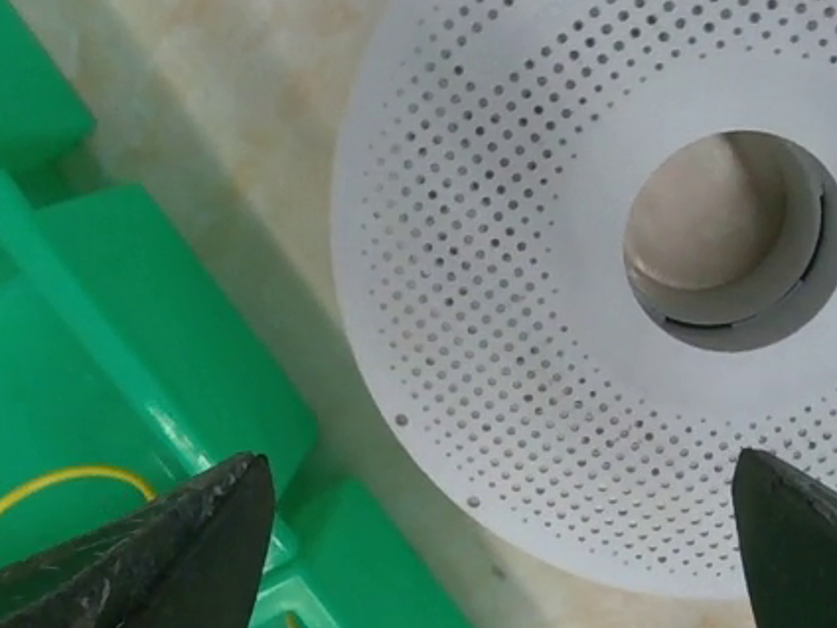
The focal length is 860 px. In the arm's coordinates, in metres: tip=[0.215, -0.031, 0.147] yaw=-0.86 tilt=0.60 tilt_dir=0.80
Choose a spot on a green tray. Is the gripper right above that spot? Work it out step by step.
Green tray: pixel (26, 348)
Going straight down, the gripper lands at: (522, 351)
Error right in the image ≈ -0.173 m
Error up in the image ≈ -0.022 m
Image right, in the arm's axes = (cos(yaw), sin(yaw)) = (cos(-0.86), sin(-0.86)) = (0.652, -0.758)
Image up, in the arm's axes = (-sin(yaw), cos(yaw)) = (0.758, 0.652)
Move = error right × image right + error up × image up = -0.173 × (0.652, -0.758) + (-0.022) × (0.758, 0.652) = (-0.129, 0.117) m
Target = tip + move = (0.215, -0.031) + (-0.129, 0.117) = (0.086, 0.086) m
Distance to move = √((-0.129)² + 0.117²) = 0.174 m
Lined up (within 0.02 m)? 0.174 ≥ 0.02, so no
